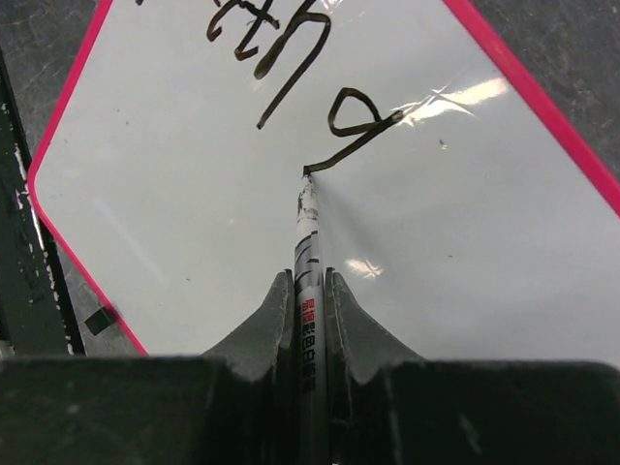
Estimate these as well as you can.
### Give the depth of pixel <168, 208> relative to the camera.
about 22 cm

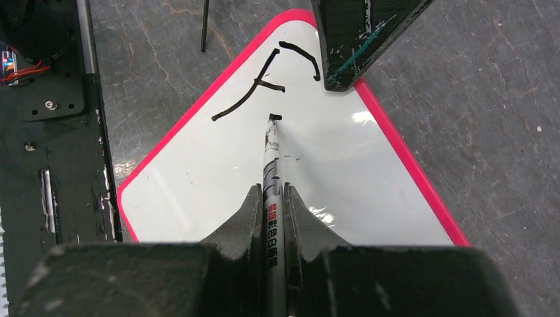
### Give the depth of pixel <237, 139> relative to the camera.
about 20 cm

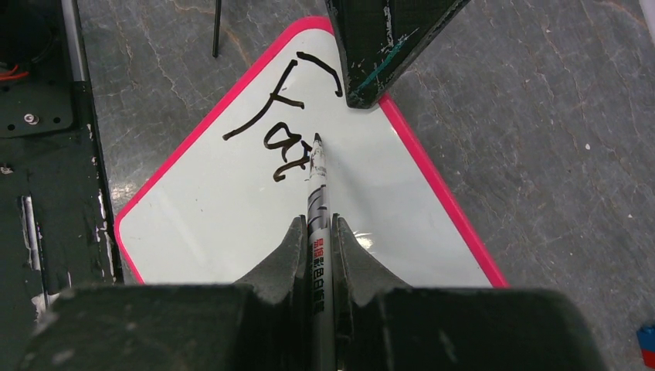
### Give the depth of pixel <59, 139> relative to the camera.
about 33 cm

